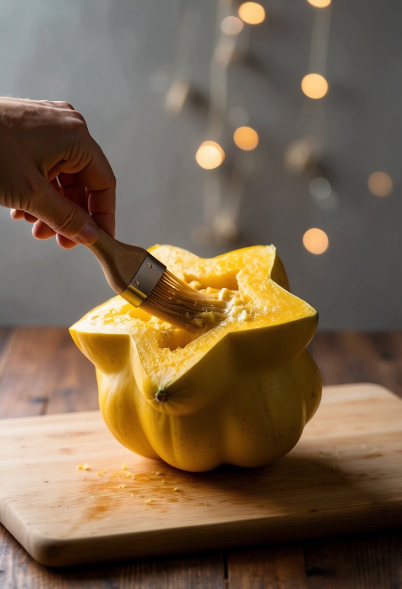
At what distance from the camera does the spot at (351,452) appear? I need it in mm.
805 mm.
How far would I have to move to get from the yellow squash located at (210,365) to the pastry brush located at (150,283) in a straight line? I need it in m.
0.085 m.
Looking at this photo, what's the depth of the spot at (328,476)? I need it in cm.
76.6 cm.
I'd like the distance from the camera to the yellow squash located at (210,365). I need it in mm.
708 mm.
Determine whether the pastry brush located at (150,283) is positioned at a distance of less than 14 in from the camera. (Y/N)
N.
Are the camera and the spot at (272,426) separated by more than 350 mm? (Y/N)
Y.
